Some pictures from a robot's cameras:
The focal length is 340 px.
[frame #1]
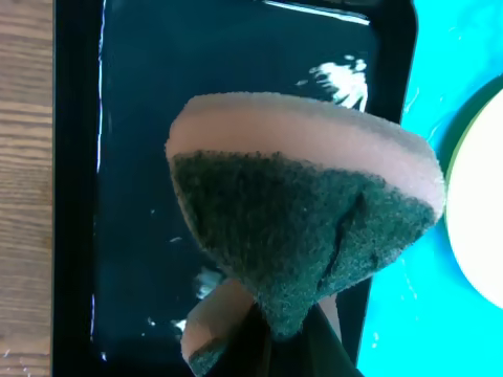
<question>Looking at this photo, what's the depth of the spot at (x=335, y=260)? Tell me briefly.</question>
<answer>66 mm from the camera.</answer>
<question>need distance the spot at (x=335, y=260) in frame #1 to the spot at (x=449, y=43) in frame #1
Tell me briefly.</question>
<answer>Around 217 mm, point to point.</answer>
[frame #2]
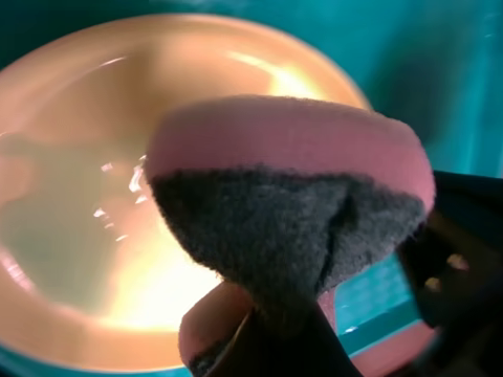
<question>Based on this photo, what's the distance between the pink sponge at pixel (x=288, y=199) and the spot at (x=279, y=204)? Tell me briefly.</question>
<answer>The distance is about 2 mm.</answer>
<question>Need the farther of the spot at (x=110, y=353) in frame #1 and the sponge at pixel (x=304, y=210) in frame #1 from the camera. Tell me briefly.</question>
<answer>The spot at (x=110, y=353) in frame #1 is further.</answer>
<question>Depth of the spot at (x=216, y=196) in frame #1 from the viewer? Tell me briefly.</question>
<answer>64 mm from the camera.</answer>
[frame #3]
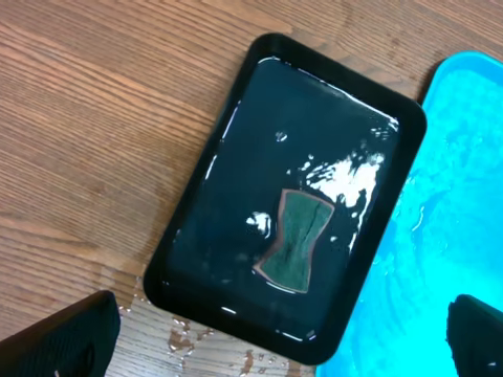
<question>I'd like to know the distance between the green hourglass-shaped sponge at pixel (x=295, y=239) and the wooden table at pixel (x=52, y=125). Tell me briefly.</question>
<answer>approx 257 mm</answer>
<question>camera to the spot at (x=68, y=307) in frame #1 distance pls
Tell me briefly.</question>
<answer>Somewhere near 221 mm.</answer>
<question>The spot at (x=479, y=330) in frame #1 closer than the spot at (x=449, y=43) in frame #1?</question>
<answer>no</answer>
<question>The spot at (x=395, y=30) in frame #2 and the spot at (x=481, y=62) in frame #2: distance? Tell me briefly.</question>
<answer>About 59 mm.</answer>
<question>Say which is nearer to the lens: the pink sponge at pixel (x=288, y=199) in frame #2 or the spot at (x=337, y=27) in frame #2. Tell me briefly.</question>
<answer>The pink sponge at pixel (x=288, y=199) in frame #2 is in front.</answer>
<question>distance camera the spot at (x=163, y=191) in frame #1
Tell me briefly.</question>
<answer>I'd say 232 mm.</answer>
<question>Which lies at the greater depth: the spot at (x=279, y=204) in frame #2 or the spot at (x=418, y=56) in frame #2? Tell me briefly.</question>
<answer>The spot at (x=418, y=56) in frame #2 is farther.</answer>
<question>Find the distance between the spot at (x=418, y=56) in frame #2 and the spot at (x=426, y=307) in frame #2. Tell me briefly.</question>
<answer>About 115 mm apart.</answer>
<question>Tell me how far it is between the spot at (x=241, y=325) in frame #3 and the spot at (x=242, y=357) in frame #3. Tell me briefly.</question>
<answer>It's about 33 mm.</answer>
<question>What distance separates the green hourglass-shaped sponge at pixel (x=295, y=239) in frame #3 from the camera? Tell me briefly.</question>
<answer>Roughly 323 mm from the viewpoint.</answer>
